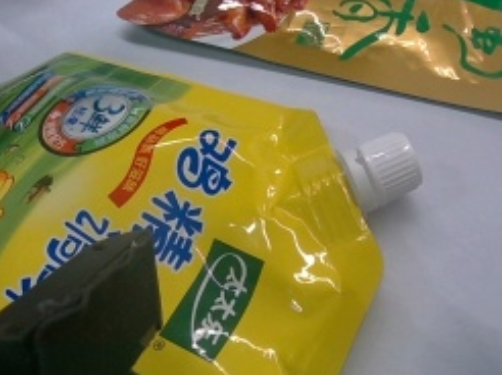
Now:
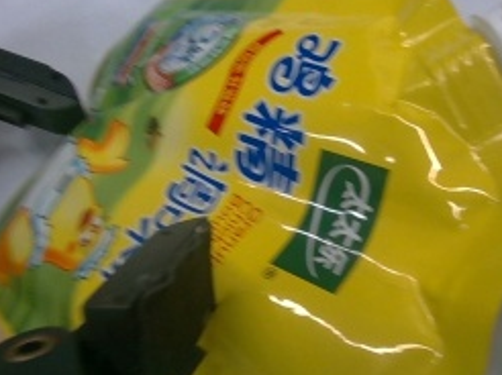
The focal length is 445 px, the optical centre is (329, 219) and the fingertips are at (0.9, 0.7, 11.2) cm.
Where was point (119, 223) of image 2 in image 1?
out of view
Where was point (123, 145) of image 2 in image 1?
[2, 194]
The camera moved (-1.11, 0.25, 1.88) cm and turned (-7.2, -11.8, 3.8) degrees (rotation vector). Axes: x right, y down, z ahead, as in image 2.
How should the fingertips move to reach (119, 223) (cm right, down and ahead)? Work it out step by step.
Same point in image 1: out of view, so can't triangulate
Estimated depth ≈ 13.0 cm
Right of the camera = (x − centre x) × depth / focal length = (119 − 329) × 13.0 / 445 = -6.1 cm
Down from the camera = (y − centre y) × depth / focal length = (223 − 219) × 13.0 / 445 = 0.1 cm
From the fingertips = (right, down, depth) − fingertips = (-6.1, 0.1, 13.0) − (0.9, 0.7, 11.2) = (-7.0, -0.6, 1.8) cm
Between the fingers? no
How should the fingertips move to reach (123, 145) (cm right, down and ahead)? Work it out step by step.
Same point in image 1: (2, 194)
Lens distortion: small
Without the rotation = (2, 194) rotated by (7.2, 11.8, -3.8) degrees = (121, 160)
Shift in y = 160 − 145 = 15 px
Pixels from centre = 160 − 219 = -59 px
Depth = (focal length × move down − pixels from centre × move ahead) / shift = (445 × 0.25 − (-59) × 1.88) / 15 = (111.25 − (-110.92)) / 15 = 222.17 / 15 = 14.8 cm
Right of the camera = (x − centre x) × depth / focal length = (123 − 329) × 14.8 / 445 = -6.9 cm
Down from the camera = (y − centre y) × depth / focal length = (145 − 219) × 14.8 / 445 = -2.5 cm
From the fingertips = (right, down, depth) − fingertips = (-6.9, -2.5, 14.8) − (0.9, 0.7, 11.2) = (-7.8, -3.2, 3.6) cm
Between the fingers? no
